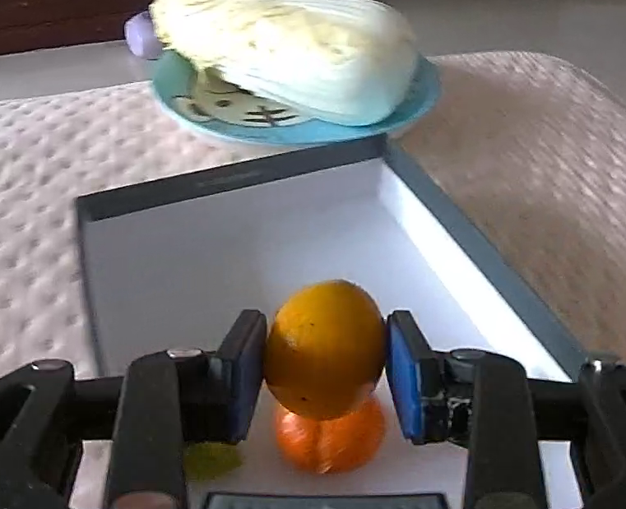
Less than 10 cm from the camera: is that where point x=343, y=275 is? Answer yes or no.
no
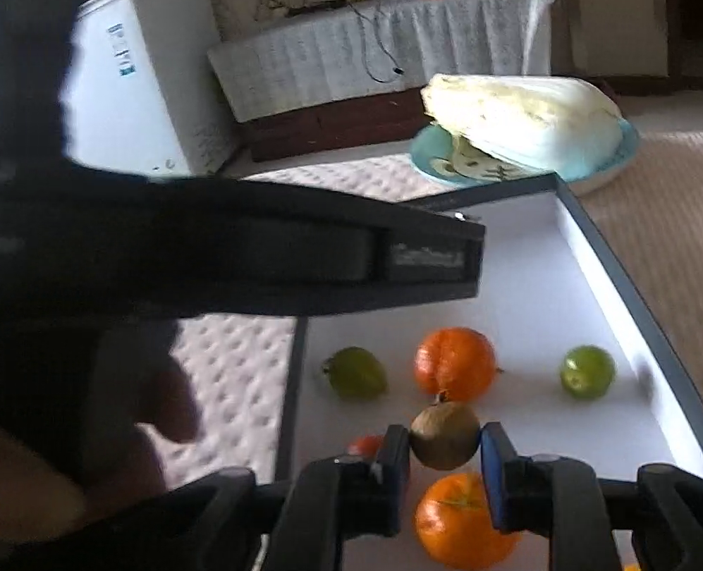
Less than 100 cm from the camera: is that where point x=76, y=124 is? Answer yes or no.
no
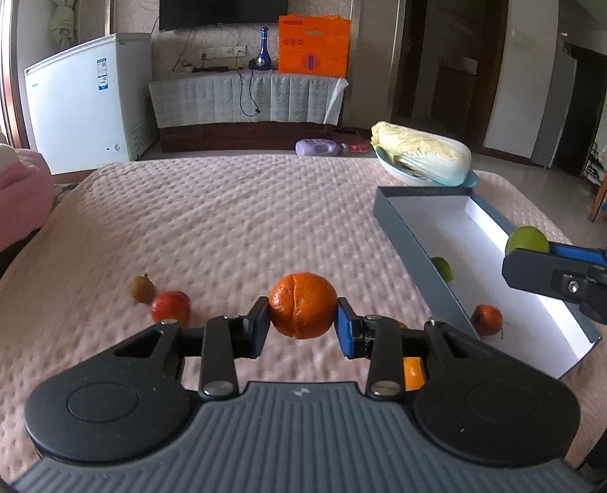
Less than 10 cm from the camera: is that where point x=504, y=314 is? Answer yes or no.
no
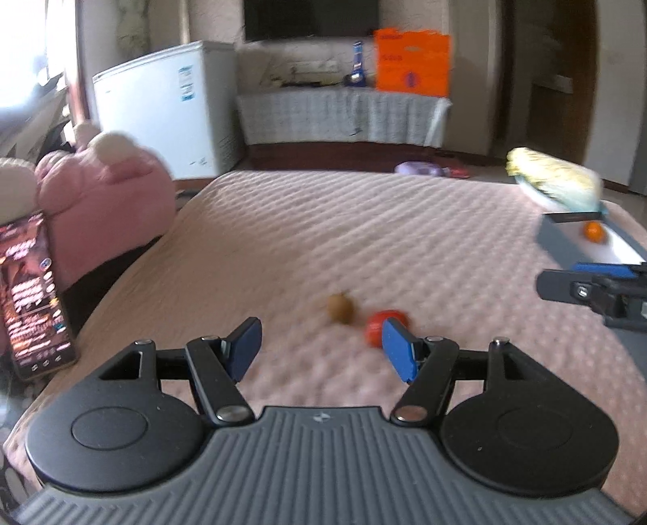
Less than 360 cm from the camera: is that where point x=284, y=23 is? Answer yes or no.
yes
